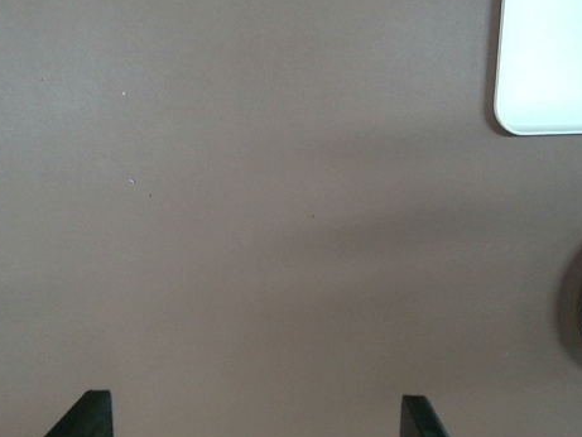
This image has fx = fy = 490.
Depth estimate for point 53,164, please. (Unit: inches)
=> Close to 19.0 in.
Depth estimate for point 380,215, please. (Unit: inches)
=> Close to 21.1 in.
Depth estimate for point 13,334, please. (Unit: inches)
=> Close to 20.1 in.
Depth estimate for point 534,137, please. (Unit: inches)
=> Close to 21.2 in.
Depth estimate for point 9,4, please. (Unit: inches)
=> Close to 17.7 in.
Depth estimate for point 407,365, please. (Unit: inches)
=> Close to 22.8 in.
